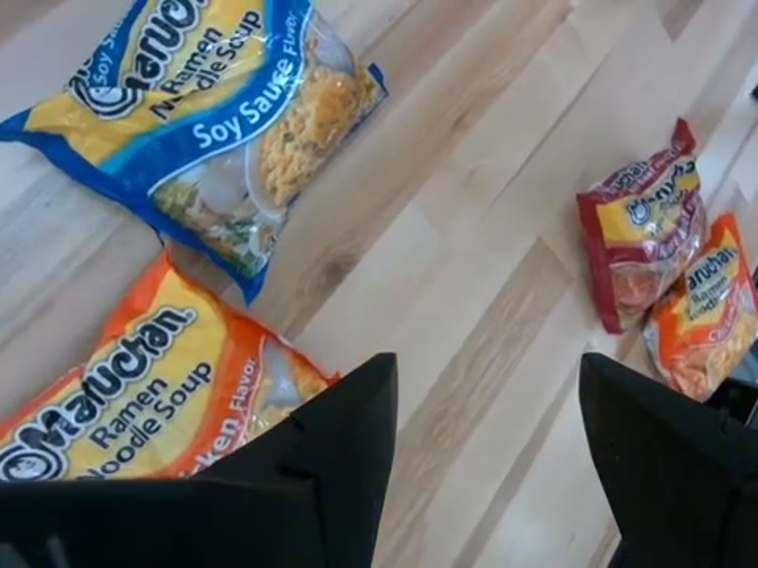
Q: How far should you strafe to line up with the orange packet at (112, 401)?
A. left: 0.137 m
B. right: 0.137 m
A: A. left: 0.137 m
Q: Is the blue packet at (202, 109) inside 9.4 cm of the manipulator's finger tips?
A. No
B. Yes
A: A. No
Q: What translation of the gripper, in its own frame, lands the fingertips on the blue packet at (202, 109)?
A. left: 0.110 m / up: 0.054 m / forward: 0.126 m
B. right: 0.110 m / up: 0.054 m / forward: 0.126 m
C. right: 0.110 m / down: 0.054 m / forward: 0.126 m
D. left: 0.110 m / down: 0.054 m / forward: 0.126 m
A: A. left: 0.110 m / up: 0.054 m / forward: 0.126 m
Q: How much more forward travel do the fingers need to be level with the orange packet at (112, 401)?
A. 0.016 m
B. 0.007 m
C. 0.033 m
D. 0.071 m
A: D. 0.071 m
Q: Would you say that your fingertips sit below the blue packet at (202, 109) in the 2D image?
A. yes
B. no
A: A. yes
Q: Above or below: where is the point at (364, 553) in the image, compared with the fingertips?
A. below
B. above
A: A. below
